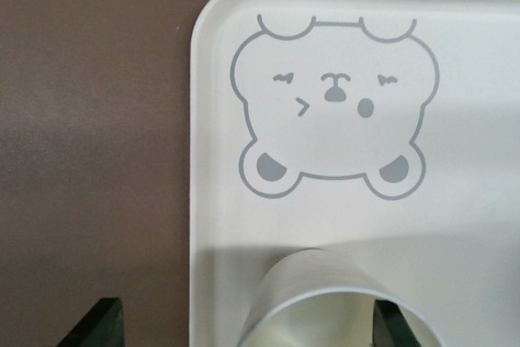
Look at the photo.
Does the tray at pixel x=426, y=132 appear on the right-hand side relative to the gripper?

yes

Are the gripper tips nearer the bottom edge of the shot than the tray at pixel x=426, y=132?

yes

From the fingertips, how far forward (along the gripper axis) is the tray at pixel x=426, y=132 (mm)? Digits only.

56

